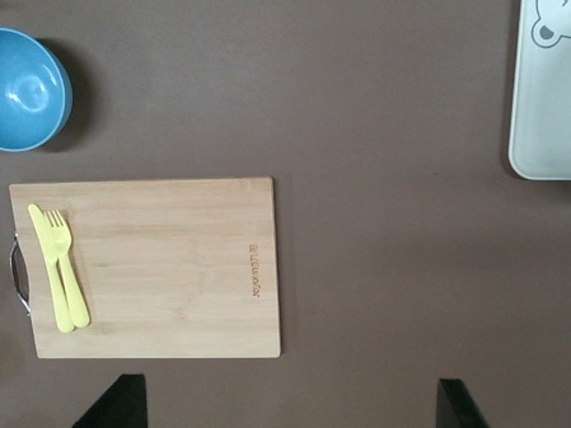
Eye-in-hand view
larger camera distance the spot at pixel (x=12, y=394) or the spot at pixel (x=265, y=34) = spot at pixel (x=12, y=394)
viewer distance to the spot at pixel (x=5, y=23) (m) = 0.612
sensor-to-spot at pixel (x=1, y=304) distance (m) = 0.686
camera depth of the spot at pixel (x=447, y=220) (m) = 0.606
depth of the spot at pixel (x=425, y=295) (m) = 0.627
